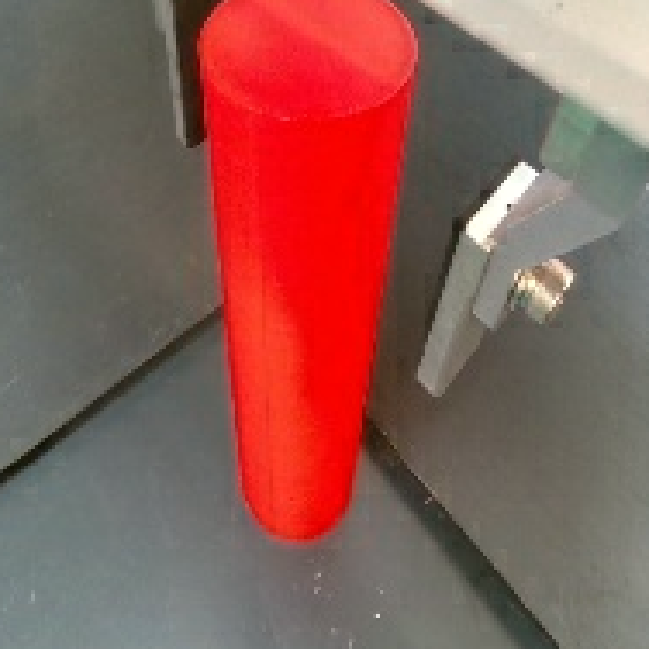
In camera coordinates, the surface at 357,181 has a depth of 12.2 centimeters.
In camera coordinates, the surface at 260,647 has a depth of 20.3 centimeters.
In camera coordinates, the surface at 122,578 has a depth of 21.1 centimeters.
In camera coordinates, the surface at 426,491 has a depth of 23.9 centimeters.
In camera coordinates, the surface at 367,419 has a depth of 25.6 centimeters.
In camera coordinates, the surface at 412,198 has a depth of 24.3 centimeters.
In this image, the depth of the surface at 619,18 is roughly 6.5 centimeters.
